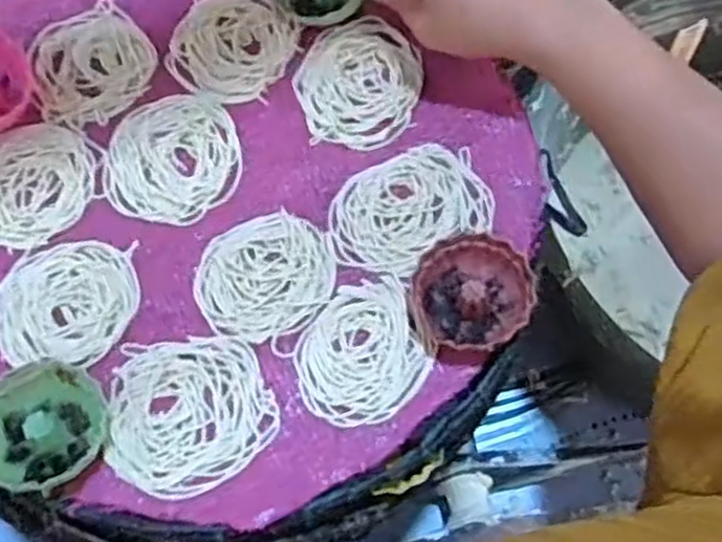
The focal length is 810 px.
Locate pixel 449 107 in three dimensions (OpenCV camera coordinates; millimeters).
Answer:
(51, -95, 465)

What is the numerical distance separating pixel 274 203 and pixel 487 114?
0.13 m

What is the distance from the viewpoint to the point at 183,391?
406 mm

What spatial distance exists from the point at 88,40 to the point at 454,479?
402mm

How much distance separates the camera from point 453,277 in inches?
16.63

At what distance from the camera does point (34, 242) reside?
0.45 m

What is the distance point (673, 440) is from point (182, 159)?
0.30 metres

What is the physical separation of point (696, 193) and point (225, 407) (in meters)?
0.26

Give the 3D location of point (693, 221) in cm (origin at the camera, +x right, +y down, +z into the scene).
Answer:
(17.2, -2.6, 41.1)

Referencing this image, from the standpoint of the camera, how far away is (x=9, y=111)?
47.6cm

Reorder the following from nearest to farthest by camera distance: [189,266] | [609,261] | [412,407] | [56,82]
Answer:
1. [412,407]
2. [189,266]
3. [56,82]
4. [609,261]

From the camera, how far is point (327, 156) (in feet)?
1.51

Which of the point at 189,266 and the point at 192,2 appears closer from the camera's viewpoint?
the point at 189,266

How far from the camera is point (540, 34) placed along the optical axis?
16.23 inches

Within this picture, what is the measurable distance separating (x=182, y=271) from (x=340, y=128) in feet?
0.40

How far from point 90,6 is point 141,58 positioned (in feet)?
0.18

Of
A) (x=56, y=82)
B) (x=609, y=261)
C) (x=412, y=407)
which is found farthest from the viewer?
(x=609, y=261)

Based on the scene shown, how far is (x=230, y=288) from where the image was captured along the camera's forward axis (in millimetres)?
429

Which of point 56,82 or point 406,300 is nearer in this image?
point 406,300

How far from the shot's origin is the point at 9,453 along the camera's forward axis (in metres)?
0.39

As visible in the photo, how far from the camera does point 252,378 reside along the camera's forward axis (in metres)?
0.41

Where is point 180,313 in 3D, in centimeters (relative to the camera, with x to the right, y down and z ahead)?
(-9.5, 2.3, 42.8)

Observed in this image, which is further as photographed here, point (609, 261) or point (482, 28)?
point (609, 261)
